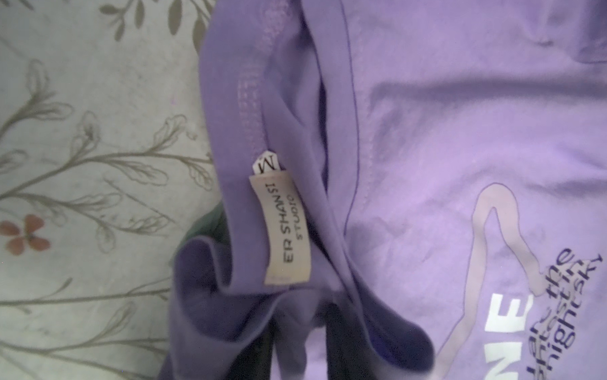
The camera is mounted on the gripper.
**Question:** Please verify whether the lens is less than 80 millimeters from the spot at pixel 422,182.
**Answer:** No.

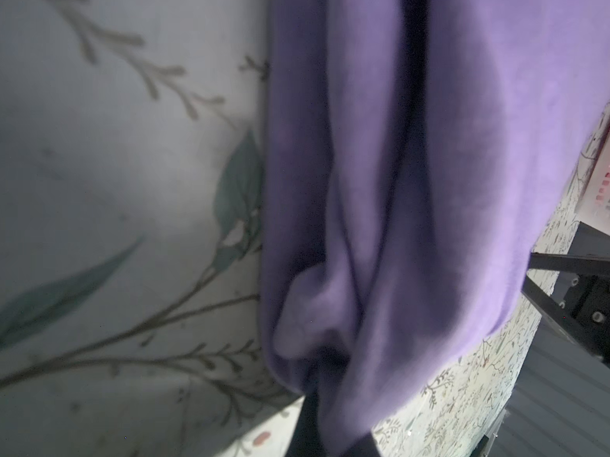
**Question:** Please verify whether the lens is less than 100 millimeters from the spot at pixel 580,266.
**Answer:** No.

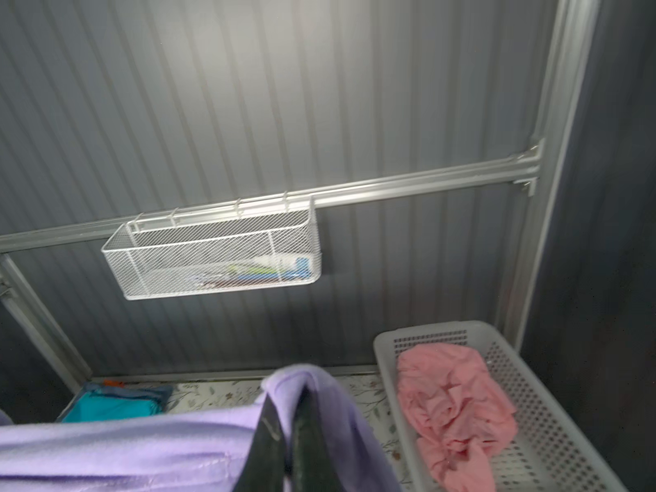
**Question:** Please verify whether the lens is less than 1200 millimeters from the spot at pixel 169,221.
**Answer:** Yes.

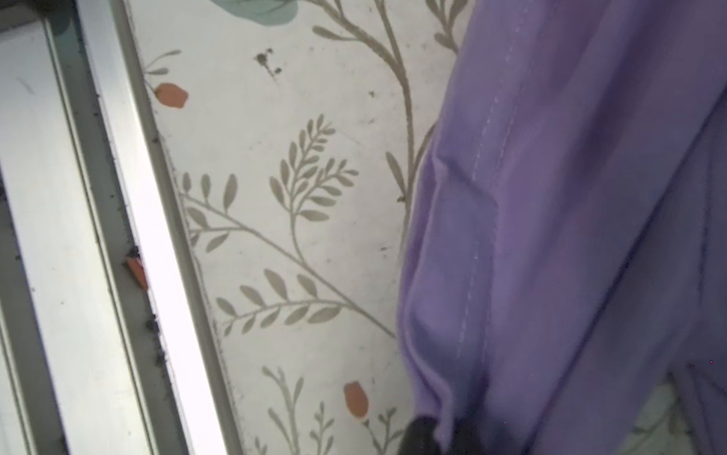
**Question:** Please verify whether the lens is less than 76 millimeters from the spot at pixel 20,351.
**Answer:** No.

